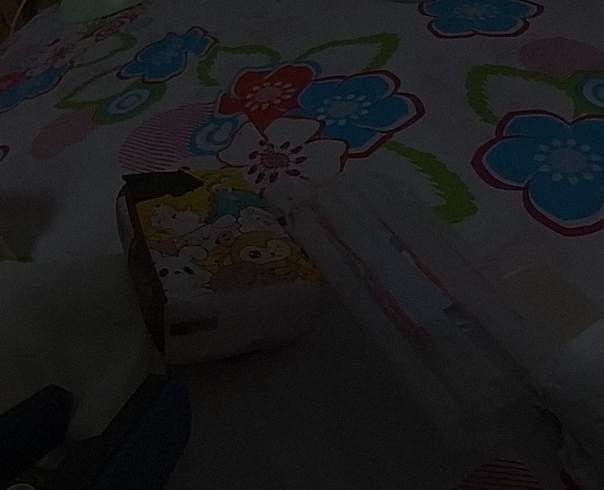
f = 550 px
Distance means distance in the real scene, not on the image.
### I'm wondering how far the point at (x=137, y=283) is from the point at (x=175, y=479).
About 60 mm.

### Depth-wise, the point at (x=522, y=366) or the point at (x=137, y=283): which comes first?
The point at (x=522, y=366).

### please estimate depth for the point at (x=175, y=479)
About 147 mm.

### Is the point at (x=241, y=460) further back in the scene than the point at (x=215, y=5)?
No.

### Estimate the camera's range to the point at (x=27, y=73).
About 430 mm.

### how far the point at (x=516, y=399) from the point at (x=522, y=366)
About 9 mm.

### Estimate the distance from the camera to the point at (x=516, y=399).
About 135 mm.

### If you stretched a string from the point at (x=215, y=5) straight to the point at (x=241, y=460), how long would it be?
About 390 mm.

